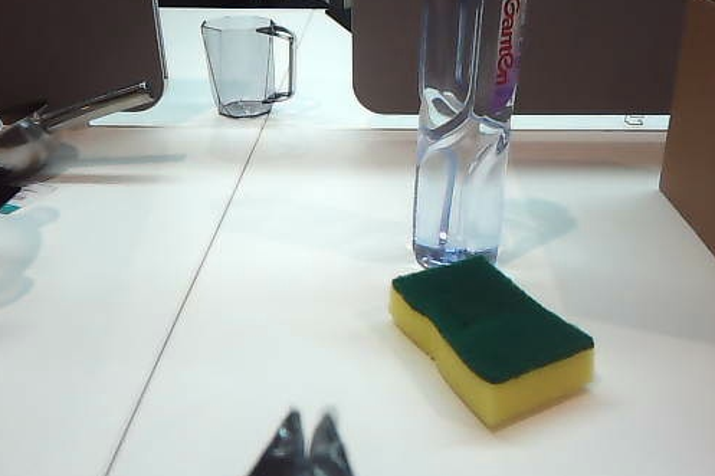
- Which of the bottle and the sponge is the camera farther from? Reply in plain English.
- Farther: the bottle
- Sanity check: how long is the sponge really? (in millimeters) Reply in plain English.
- Estimated 102mm.
